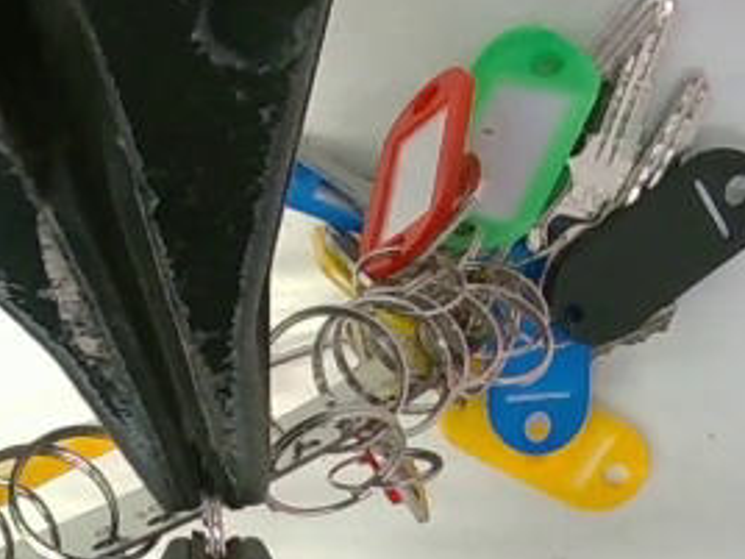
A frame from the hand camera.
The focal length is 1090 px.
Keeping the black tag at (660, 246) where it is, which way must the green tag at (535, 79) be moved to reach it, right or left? right
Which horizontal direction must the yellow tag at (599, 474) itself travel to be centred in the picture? left
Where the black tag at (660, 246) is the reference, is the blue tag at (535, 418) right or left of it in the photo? left
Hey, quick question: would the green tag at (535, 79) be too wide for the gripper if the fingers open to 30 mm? no
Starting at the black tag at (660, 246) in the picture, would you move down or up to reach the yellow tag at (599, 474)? down
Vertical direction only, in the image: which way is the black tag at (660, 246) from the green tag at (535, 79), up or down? down
